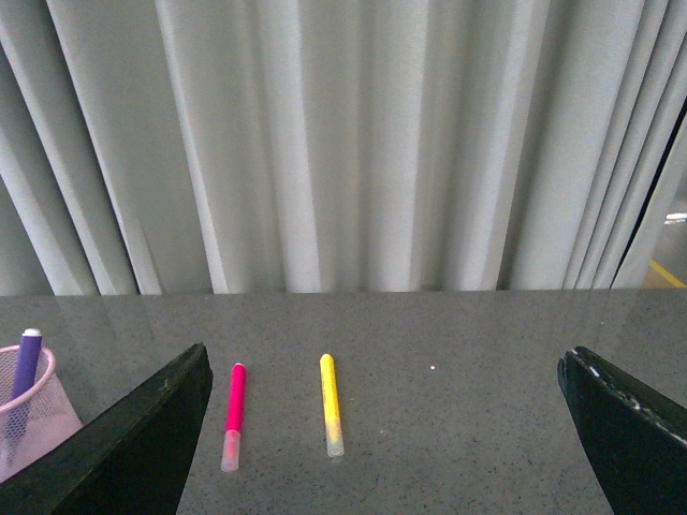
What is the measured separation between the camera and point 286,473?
39.2 centimetres

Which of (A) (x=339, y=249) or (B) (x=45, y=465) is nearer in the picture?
(B) (x=45, y=465)

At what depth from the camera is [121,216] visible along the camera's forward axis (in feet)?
1.94

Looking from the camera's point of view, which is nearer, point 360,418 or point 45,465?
point 45,465

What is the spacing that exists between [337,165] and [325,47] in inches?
6.00

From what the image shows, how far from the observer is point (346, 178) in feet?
2.04

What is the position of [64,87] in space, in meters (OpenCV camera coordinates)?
(-0.339, -0.213, 0.514)

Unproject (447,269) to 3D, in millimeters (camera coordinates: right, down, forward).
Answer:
(169, 12, 704)

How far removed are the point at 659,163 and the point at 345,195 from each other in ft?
1.38

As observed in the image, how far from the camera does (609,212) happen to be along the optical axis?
580 mm

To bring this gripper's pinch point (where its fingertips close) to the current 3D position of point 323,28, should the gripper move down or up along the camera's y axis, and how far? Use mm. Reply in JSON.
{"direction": "up", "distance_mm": 301}

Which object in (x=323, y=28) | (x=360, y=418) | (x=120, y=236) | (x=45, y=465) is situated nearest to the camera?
(x=45, y=465)

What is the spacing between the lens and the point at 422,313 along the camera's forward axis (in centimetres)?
61.2

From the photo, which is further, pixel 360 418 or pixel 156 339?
pixel 156 339

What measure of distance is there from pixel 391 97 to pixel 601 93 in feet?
0.81

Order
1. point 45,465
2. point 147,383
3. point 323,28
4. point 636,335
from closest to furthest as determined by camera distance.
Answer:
point 45,465 → point 147,383 → point 323,28 → point 636,335

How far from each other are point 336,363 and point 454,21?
1.451 ft

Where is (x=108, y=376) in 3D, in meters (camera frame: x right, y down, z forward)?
(-0.285, 0.138, 0.515)

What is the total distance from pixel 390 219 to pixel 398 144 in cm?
11.1

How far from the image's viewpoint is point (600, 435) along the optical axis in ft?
0.28

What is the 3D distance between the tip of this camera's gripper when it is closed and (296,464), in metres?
0.35

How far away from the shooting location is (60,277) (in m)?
0.65

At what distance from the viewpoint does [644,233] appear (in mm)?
606

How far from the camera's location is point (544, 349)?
0.54 meters

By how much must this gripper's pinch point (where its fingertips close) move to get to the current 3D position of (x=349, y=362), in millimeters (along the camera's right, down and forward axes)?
(-1, 99, 424)

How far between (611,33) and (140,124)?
576mm

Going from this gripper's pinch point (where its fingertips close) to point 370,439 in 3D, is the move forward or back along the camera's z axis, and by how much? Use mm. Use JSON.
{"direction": "forward", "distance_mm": 323}
